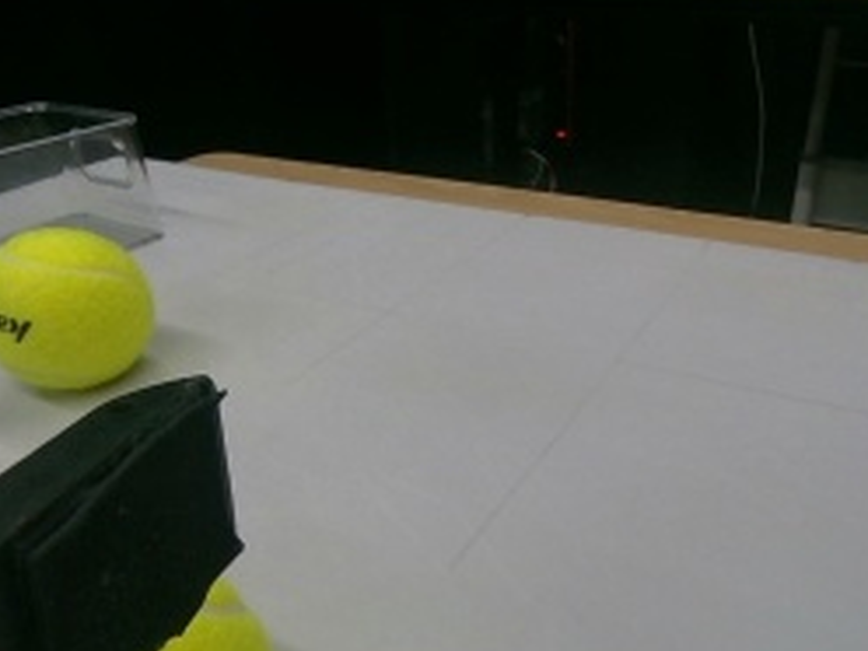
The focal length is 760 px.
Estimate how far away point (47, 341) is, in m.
0.290
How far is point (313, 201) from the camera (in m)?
0.522
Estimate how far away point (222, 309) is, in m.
0.380
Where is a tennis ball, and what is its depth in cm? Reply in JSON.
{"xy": [61, 292], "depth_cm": 28.8}
